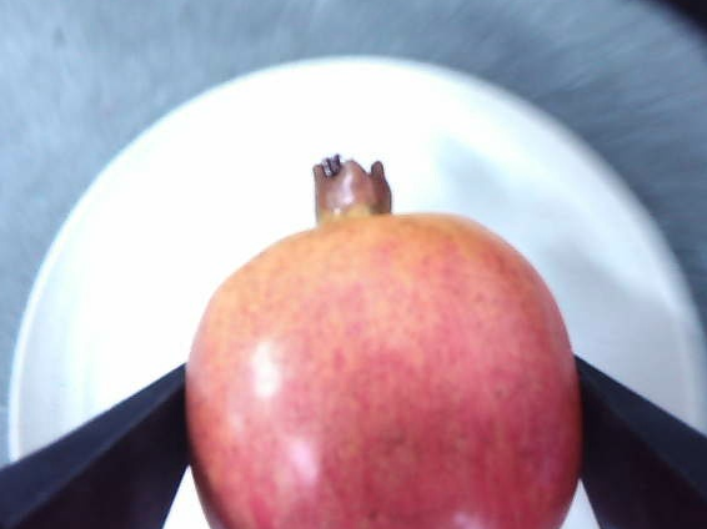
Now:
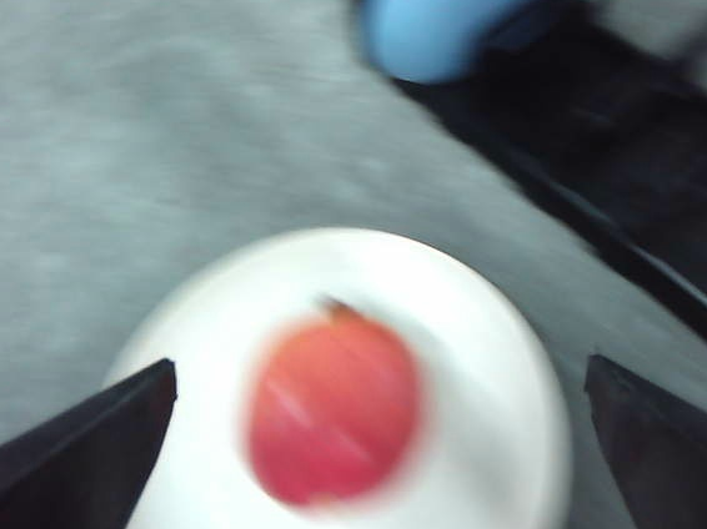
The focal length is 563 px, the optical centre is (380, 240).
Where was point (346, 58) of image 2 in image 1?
out of view
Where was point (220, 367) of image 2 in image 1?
[168, 283]
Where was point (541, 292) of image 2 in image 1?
[651, 127]
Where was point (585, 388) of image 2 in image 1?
on the gripper
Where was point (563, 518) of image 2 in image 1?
hidden
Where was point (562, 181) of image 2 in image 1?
out of view
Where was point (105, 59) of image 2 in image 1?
out of view
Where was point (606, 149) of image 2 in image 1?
out of view
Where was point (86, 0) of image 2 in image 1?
out of view
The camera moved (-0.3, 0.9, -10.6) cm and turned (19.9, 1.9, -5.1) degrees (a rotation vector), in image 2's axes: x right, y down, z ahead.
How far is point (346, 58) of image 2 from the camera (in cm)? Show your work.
Same point in image 1: out of view, so can't triangulate
Depth ≈ 38.1 cm
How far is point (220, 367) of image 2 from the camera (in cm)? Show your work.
Same point in image 1: (168, 283)
Lens distortion: small
Corrected for the turn = (168, 283) rotated by (-19.9, -1.9, 5.1) degrees = (114, 473)
Disparity in x = 114 - 220 = -106 px
Pixels from centre = 114 - 380 = -266 px
Depth = (focal length × move right - pixels from centre × move ahead) / disparity = (563 × (-0.3) - (-266) × (-10.6)) / (-106) = (-168.9 - 2819.6) / (-106) = -2988.5 / (-106) = 28.2 cm
